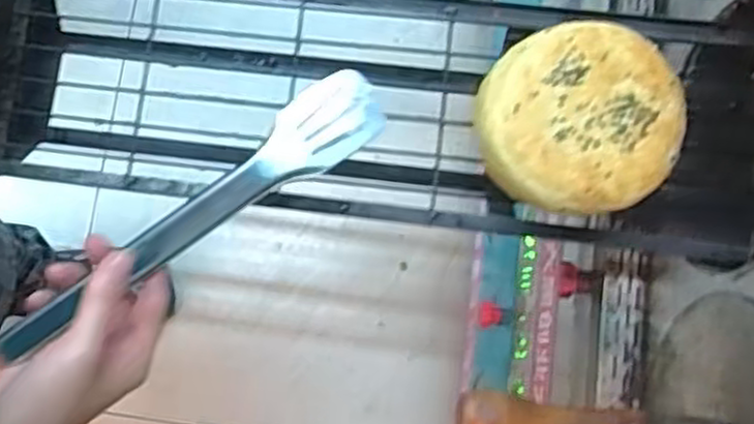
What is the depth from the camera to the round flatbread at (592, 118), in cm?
46.6
